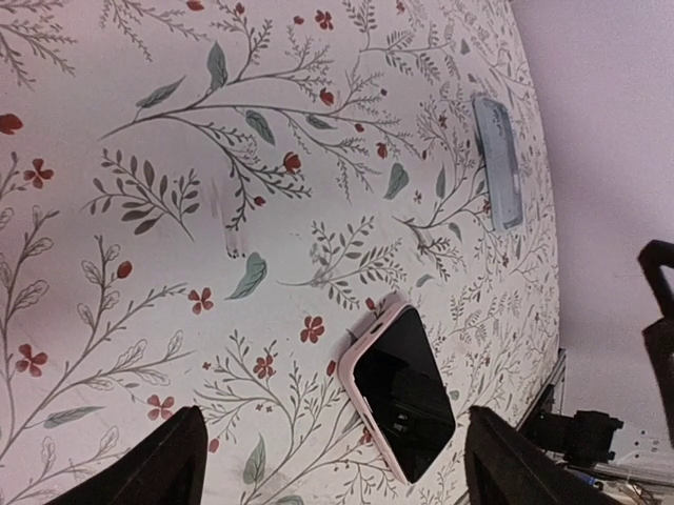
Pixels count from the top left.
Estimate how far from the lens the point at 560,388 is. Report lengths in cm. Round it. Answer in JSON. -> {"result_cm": 61}
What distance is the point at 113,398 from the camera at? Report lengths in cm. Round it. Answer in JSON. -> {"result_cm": 13}
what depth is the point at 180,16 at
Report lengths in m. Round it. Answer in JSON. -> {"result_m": 0.15}
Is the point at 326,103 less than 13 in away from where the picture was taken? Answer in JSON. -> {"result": true}
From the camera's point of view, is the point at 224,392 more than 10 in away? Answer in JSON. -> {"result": false}
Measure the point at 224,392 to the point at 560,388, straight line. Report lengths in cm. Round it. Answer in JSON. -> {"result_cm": 72}
